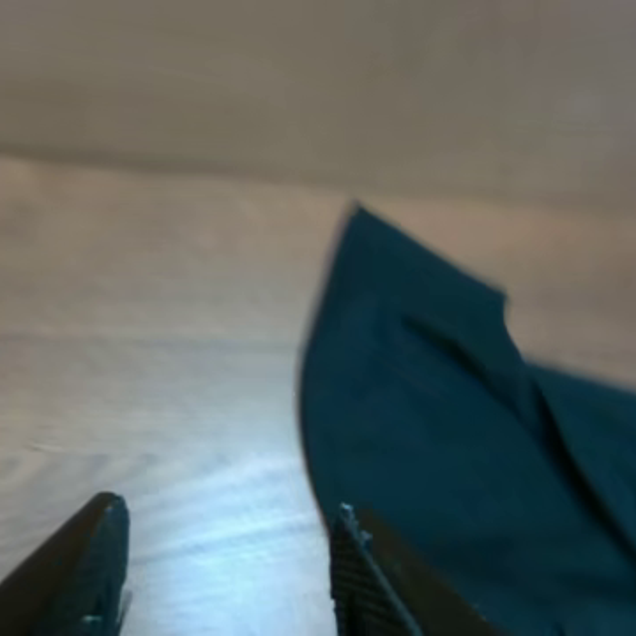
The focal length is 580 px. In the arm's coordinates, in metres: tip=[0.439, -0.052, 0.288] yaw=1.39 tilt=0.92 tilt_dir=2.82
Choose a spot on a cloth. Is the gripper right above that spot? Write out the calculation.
Cloth: at (590, 511)
Where the gripper would land: (138, 573)
Error right in the image ≈ 0.329 m
Error up in the image ≈ 0.047 m
Image right, in the arm's axes = (cos(yaw), sin(yaw)) = (cos(1.39), sin(1.39)) = (0.180, 0.984)
Image up, in the arm's axes = (-sin(yaw), cos(yaw)) = (-0.984, 0.180)
Move = error right * image right + error up * image up = 0.329 * (0.180, 0.984) + 0.047 * (-0.984, 0.180) = (0.013, 0.332) m
New position = tip + move = (0.439, -0.052) + (0.013, 0.332) = (0.452, 0.280) m
Length of the move = sqrt(0.013^2 + 0.332^2) = 0.332 m
Lined up (within 0.02 m)? 0.332 >= 0.02, so no
